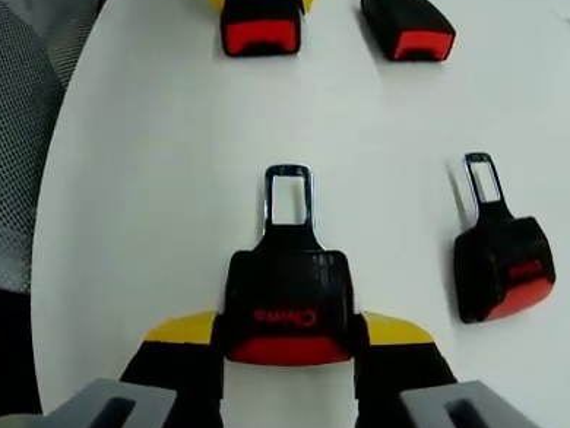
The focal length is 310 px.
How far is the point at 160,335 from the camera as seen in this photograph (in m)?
0.089

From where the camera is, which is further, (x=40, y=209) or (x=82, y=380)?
(x=40, y=209)

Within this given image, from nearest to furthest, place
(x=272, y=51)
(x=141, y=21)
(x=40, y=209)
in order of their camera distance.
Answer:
(x=40, y=209)
(x=272, y=51)
(x=141, y=21)

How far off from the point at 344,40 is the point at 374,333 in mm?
195

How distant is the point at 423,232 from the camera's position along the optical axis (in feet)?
0.485

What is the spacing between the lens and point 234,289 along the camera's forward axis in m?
0.119

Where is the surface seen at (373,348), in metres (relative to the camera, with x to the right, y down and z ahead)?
(0.027, 0.042, 0.087)

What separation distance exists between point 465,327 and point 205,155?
164mm

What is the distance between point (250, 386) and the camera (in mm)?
121

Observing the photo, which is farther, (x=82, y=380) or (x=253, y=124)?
(x=253, y=124)

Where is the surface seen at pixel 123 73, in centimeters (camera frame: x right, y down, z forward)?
(-11.6, -9.9, 18.3)

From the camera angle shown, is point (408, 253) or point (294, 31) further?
point (294, 31)

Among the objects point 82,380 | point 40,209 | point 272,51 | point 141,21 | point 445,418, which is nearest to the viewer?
point 445,418

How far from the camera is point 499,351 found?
125 millimetres

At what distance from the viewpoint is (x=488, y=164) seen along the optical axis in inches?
6.23

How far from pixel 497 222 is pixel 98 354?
0.208m

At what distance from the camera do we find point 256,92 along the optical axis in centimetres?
17.7

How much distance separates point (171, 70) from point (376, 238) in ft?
0.547

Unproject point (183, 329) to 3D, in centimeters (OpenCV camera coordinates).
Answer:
(-3.3, 3.9, 9.4)

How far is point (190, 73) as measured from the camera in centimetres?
18.2

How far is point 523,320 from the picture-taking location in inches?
5.11

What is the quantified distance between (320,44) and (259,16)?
0.054 m

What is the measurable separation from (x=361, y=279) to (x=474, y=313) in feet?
0.197
